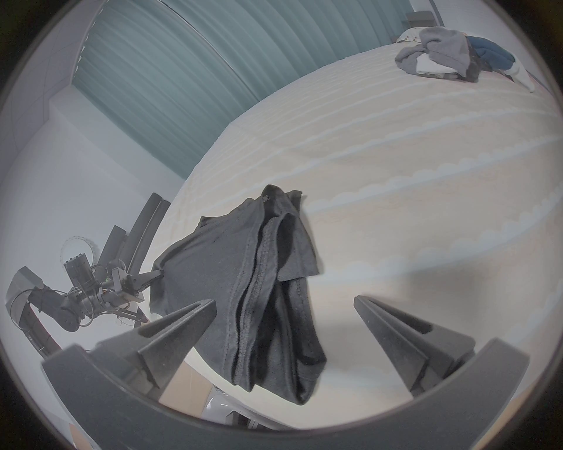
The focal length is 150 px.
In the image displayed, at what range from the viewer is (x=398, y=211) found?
0.363ft

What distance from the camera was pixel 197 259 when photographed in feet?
0.743

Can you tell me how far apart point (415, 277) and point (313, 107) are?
417mm

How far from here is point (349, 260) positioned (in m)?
0.117

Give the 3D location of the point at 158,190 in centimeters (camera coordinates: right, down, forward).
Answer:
(-167.7, -47.8, 169.1)

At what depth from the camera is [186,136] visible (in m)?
1.480

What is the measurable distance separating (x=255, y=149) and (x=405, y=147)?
326 mm

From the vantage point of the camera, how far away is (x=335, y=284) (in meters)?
0.113

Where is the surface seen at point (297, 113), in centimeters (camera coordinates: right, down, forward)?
(4.4, -30.5, 35.6)

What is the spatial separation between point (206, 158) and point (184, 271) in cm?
75.0

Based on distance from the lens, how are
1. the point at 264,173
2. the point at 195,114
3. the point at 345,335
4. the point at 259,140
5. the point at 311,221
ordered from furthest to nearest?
the point at 195,114 → the point at 259,140 → the point at 264,173 → the point at 311,221 → the point at 345,335

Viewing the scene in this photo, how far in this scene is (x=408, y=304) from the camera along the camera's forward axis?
3.01 inches

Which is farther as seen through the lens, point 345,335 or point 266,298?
point 266,298

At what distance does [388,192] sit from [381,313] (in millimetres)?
109

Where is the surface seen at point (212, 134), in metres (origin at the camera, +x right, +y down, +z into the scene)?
(-0.775, -1.031, 1.471)

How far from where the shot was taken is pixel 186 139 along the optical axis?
1.500m

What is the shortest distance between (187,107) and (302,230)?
190.5cm

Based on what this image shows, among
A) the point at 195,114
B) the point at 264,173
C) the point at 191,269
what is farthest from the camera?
the point at 195,114

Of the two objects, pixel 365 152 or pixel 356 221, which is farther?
pixel 365 152

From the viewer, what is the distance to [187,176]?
2001mm

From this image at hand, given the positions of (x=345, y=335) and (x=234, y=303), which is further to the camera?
(x=234, y=303)

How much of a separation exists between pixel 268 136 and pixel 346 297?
1.304ft

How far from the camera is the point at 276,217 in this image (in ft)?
0.521
